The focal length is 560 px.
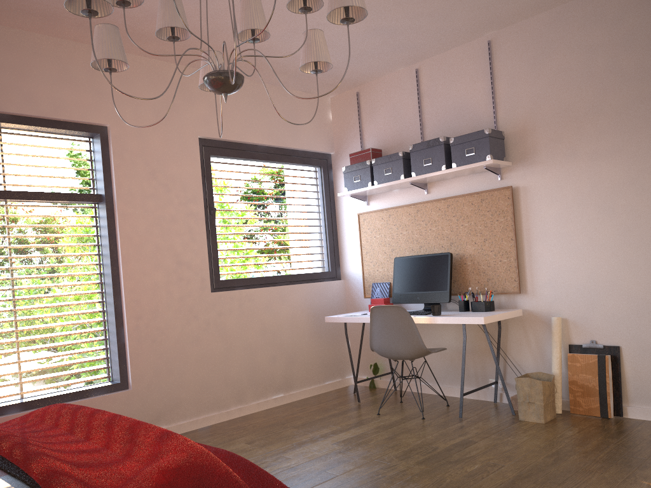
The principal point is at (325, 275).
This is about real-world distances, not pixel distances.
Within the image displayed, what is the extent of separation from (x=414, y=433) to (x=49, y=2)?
359 centimetres

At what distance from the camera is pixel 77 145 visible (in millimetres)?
4107

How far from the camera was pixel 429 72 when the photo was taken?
4.83m

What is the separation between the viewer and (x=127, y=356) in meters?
4.13

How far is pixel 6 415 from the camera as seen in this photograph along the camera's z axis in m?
3.55

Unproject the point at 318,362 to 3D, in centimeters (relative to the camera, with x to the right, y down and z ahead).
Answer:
(-6, 84, 540)

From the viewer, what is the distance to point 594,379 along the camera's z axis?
12.8ft

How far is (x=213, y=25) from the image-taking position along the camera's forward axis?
388 centimetres

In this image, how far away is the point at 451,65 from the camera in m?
4.67

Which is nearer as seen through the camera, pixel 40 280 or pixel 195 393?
pixel 40 280

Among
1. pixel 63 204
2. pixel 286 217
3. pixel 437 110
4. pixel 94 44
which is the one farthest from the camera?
pixel 286 217

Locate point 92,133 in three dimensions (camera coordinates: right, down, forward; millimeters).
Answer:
(-1690, -1024, 4082)

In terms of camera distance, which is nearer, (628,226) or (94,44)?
(94,44)

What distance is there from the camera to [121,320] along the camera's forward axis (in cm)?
413

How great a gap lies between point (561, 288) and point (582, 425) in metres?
0.98

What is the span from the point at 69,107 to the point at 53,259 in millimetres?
1063

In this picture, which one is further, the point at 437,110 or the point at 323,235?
the point at 323,235

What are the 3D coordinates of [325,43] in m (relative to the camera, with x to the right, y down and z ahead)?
(0.00, -1.10, 2.69)

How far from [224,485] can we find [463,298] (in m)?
3.40

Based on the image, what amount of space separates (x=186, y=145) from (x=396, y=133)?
1.88m

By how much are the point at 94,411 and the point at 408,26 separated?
3.38m

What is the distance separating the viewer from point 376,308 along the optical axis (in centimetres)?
431

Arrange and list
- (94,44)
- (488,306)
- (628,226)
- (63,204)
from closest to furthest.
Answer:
(94,44)
(628,226)
(63,204)
(488,306)
